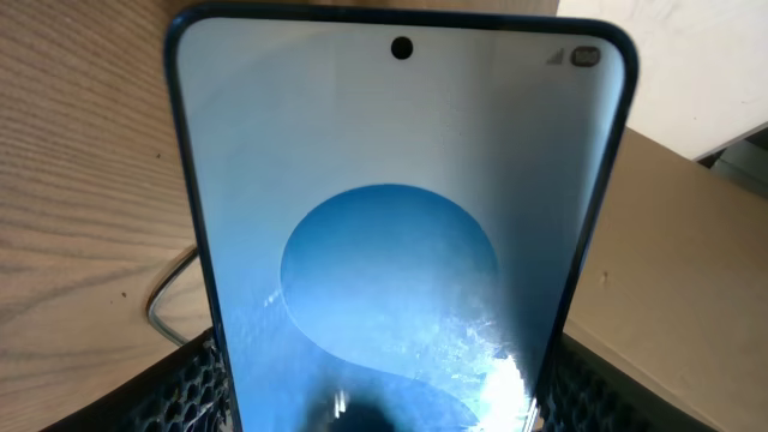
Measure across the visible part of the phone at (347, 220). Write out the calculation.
Real size: about 7.7 cm
Edges: (193, 215), (592, 228)
Apparent size = sqrt((592 - 193)^2 + (228 - 215)^2) = 399 px
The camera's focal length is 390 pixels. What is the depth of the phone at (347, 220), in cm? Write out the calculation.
Distance = focal length * real size / apparent size = 390 * 7.7 / 399 = 7.5 cm
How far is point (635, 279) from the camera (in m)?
0.79
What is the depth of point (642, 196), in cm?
81.1
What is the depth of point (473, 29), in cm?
6.4
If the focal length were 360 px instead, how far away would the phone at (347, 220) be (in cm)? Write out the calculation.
Distance = focal length * real size / apparent size = 360 * 7.7 / 399 = 6.9 cm
